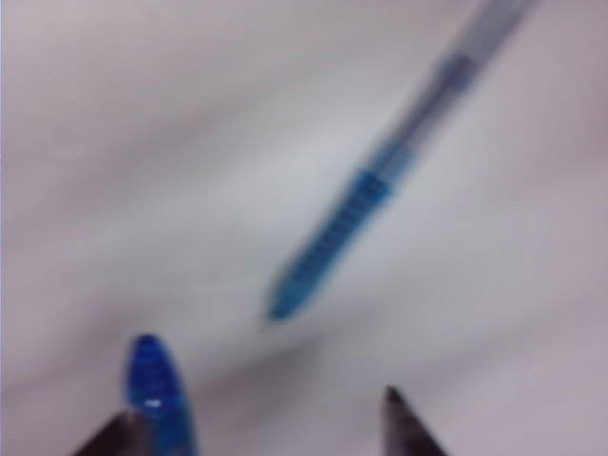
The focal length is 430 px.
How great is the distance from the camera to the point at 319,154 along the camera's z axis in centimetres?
11.7

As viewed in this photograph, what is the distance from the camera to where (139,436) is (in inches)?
3.25

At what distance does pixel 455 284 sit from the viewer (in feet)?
0.433

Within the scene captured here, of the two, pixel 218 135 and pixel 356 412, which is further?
pixel 356 412

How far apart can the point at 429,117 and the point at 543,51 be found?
0.124 feet

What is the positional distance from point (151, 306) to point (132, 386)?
0.022 metres

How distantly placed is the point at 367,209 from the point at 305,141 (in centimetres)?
2.6

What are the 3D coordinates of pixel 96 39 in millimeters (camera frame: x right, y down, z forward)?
(-51, -45, 102)

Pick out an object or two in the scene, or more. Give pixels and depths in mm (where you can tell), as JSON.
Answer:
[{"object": "pen", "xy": [351, 218], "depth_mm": 122}, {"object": "cap", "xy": [152, 389]}]

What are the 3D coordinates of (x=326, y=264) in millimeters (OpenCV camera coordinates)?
(4, 10, 124)

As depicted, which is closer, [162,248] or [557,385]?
[162,248]

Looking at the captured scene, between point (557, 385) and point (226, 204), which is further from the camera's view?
point (557, 385)

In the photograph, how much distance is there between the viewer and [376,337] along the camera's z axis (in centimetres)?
13.1

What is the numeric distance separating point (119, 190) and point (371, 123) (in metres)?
0.069

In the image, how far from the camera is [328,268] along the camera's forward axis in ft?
0.407

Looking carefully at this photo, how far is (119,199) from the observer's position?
0.364ft

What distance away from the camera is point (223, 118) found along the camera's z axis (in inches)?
4.37

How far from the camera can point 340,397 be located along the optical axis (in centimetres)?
13.4
